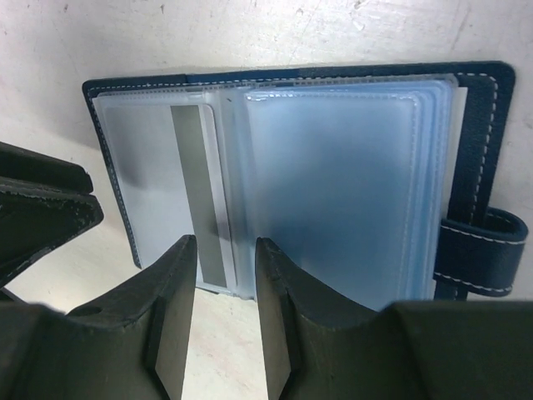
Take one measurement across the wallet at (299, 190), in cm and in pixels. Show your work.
Physical span ≈ 15.4 cm
Opposite edges: (117, 199), (492, 181)
Span in pixels = √((492 - 117)² + (199 - 181)²) = 375 px
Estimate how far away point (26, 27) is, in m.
0.18
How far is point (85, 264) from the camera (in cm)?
24.9
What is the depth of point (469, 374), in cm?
3.0
